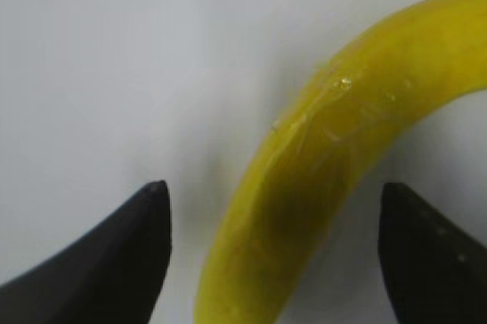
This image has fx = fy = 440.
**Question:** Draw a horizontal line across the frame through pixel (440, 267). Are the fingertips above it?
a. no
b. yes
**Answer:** b

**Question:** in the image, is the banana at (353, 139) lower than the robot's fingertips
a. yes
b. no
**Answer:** b

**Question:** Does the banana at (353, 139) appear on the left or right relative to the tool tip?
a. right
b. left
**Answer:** a

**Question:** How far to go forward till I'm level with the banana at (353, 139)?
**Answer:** 26 millimetres

